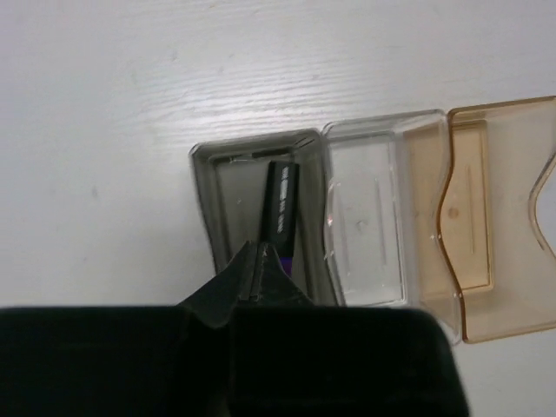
Point (x=231, y=306) lies at roughly 3 in from the camera.
Point (x=349, y=40) is at a depth of 10 in.
Point (x=92, y=234) has a depth from the camera of 10 in.
Along the camera's viewing axis, point (x=89, y=115) is 10 in out.
The scene depth at point (x=490, y=319) is 12 in.
